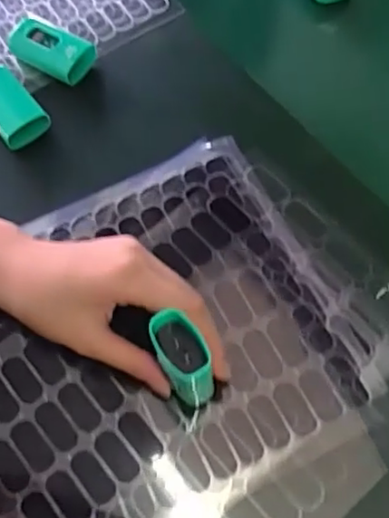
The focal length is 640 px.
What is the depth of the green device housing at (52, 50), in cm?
50.2
